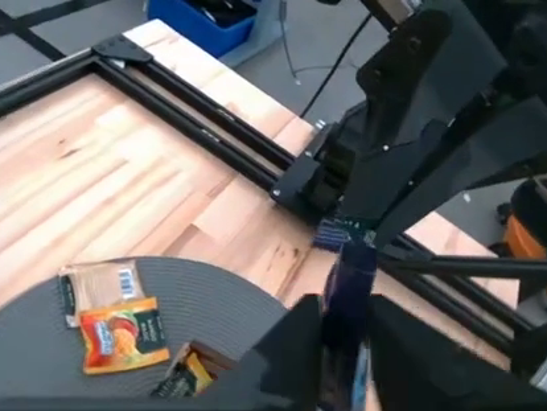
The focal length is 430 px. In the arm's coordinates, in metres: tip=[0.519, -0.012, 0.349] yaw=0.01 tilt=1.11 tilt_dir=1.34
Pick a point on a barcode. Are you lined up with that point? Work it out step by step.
Barcode: pixel (127, 282)
Going straight down, the gripper lands at: (345, 316)
Gap right in the image: about -0.063 m
Gap up in the image: about 0.197 m
Image right, in the arm's axes = (cos(yaw), sin(yaw)) = (cos(0.01), sin(0.01)) = (1.000, 0.010)
Image up, in the arm's axes = (-sin(yaw), cos(yaw)) = (-0.010, 1.000)
Move = gap right * image right + gap up * image up = -0.063 * (1.000, 0.010) + 0.197 * (-0.010, 1.000) = (-0.065, 0.196) m
Goal = tip + move = (0.519, -0.012) + (-0.065, 0.196) = (0.454, 0.184) m
Distance to move = sqrt((-0.065)^2 + 0.196^2) = 0.206 m
Lined up (within 0.02 m)? 0.206 >= 0.02, so no
